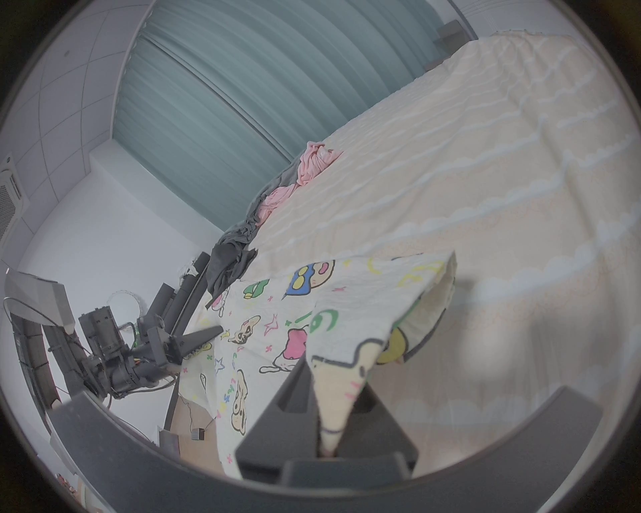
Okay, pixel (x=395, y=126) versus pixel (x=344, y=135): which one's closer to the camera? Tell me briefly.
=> Pixel (x=395, y=126) is closer.
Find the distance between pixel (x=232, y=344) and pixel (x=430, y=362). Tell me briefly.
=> I get 0.186 m.
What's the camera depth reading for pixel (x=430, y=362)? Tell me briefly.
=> Approximately 0.085 m.
